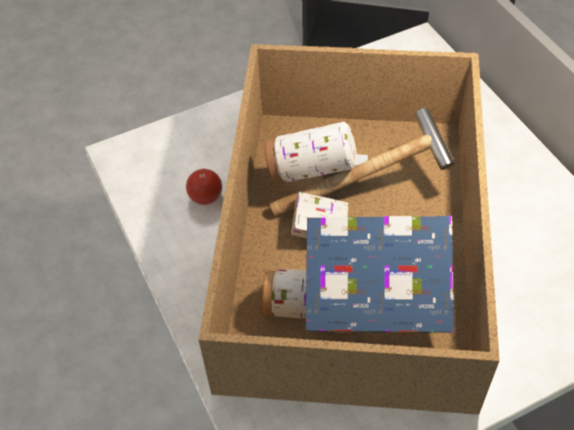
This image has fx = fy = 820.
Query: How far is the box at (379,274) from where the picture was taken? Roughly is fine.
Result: 1.2 m
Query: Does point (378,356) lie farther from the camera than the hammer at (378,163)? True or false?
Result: false
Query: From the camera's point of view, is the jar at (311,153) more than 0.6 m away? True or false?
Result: true
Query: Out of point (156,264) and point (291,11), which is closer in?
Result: point (156,264)
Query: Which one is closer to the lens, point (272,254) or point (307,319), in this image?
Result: point (307,319)
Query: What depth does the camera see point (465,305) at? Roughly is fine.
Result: 1.3 m
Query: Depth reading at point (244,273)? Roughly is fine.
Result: 1.4 m
